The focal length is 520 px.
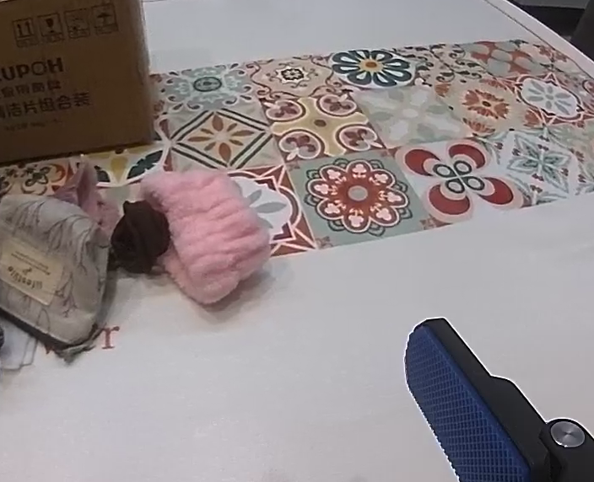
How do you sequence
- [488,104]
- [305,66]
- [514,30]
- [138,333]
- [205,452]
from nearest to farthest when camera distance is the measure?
[205,452] → [138,333] → [488,104] → [305,66] → [514,30]

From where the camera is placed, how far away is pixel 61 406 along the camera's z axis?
0.262 meters

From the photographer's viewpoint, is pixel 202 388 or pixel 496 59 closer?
pixel 202 388

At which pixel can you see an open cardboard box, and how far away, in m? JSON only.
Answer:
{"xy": [15, 55], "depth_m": 0.340}

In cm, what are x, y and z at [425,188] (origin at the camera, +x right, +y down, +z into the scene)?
(10.3, -4.0, 40.5)

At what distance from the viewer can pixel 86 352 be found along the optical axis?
0.289 metres

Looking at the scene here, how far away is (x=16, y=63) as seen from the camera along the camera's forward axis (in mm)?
345

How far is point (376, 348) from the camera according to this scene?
0.304 meters

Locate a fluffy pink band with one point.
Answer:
(205, 239)

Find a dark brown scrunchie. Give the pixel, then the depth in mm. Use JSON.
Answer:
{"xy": [140, 239], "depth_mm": 311}

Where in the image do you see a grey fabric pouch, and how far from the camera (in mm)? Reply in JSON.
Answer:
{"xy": [51, 266], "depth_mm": 292}

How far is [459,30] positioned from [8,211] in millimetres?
589

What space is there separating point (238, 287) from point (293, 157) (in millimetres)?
143

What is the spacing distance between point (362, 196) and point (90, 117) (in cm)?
23.1

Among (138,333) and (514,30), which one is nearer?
(138,333)

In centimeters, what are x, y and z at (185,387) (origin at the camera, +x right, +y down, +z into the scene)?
(-6.0, 8.3, 28.0)

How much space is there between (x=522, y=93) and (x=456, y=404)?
0.512 m

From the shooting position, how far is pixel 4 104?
366 millimetres

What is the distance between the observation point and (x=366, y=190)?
40.1cm

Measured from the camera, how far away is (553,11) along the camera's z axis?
2278 mm

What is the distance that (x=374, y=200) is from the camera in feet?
1.287

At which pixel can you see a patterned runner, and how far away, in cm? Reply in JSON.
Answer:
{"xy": [403, 136], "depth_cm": 45.3}
